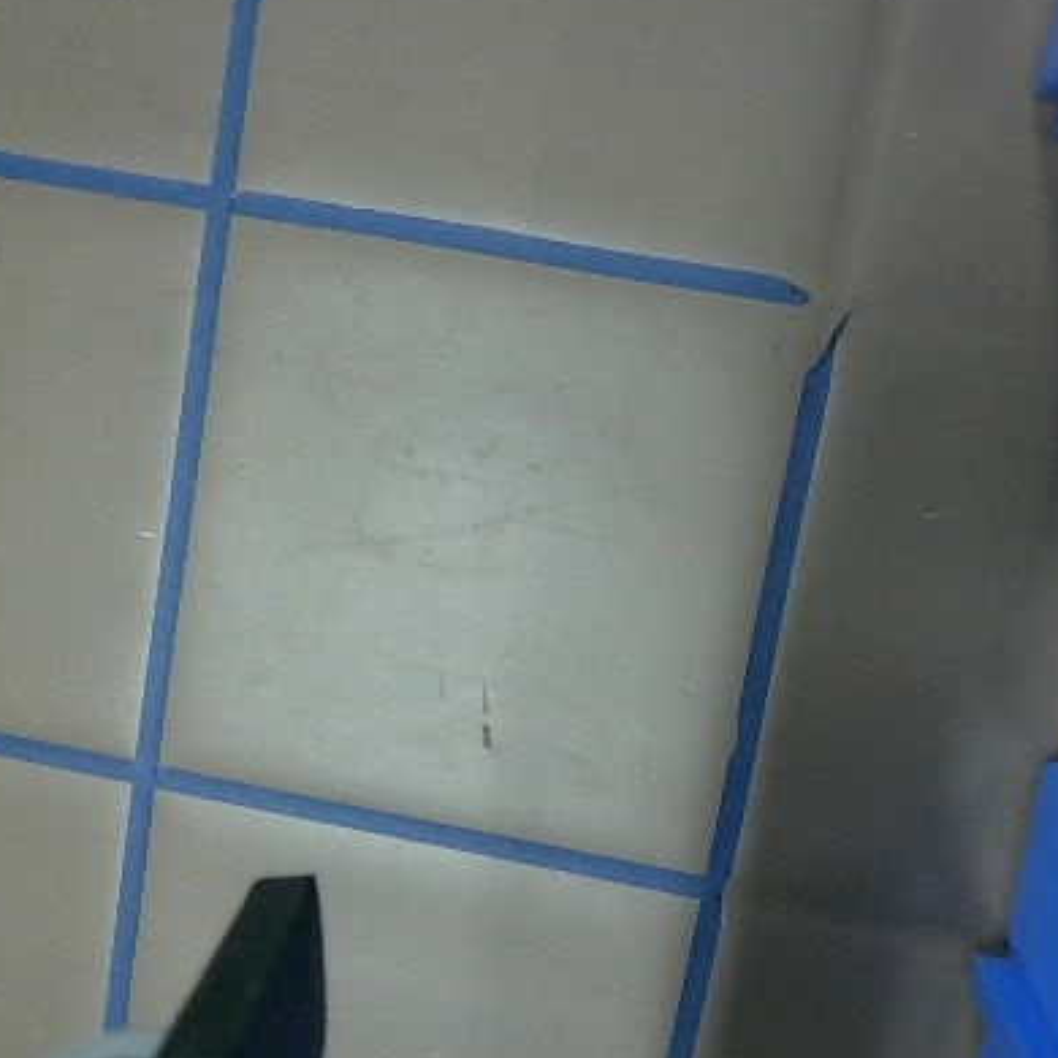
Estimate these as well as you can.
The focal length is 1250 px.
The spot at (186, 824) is 0 mm above the work surface.
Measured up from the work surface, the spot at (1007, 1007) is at 36 mm.
